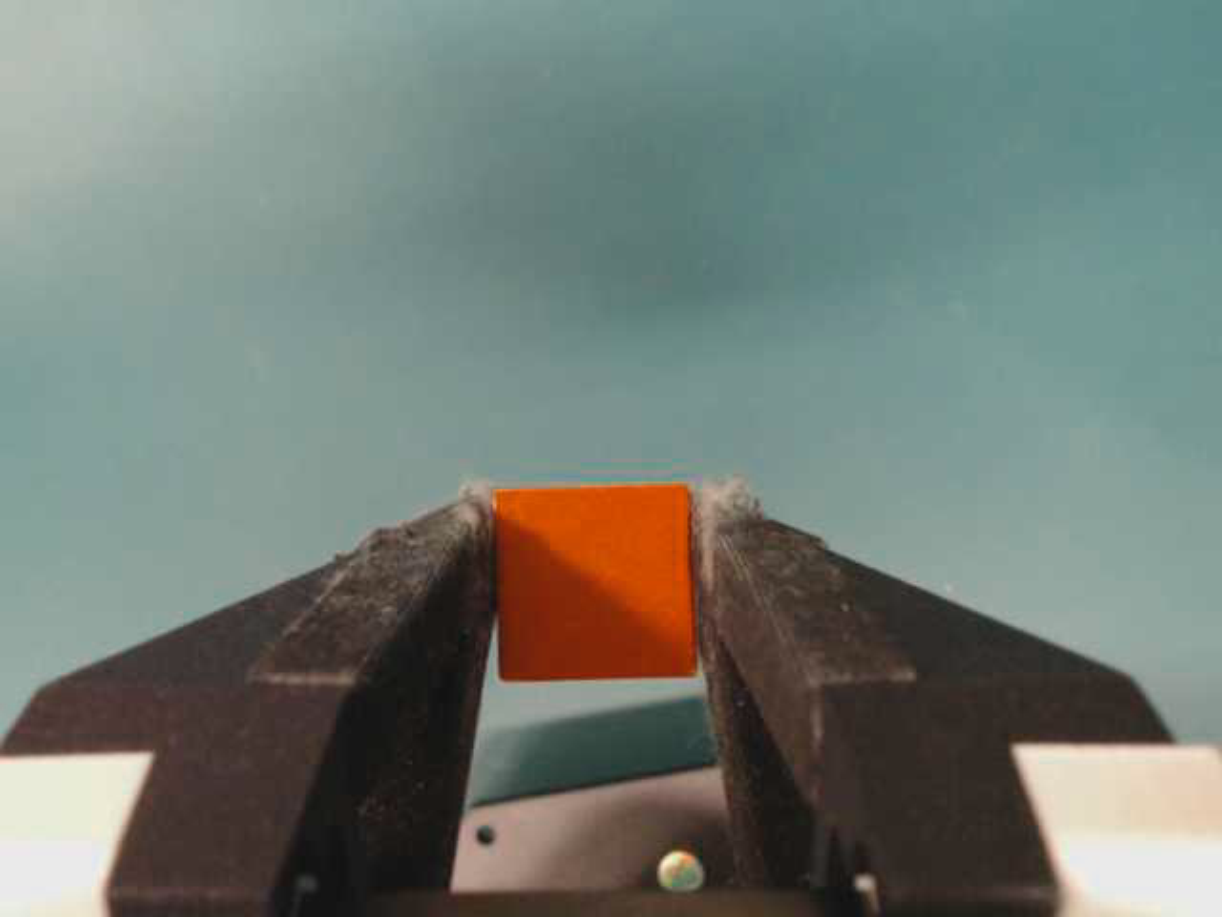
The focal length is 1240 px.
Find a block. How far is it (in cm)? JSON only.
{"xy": [594, 581], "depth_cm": 15.4}
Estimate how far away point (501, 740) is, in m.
0.32
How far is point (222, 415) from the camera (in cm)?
32.8
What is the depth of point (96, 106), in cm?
33.5
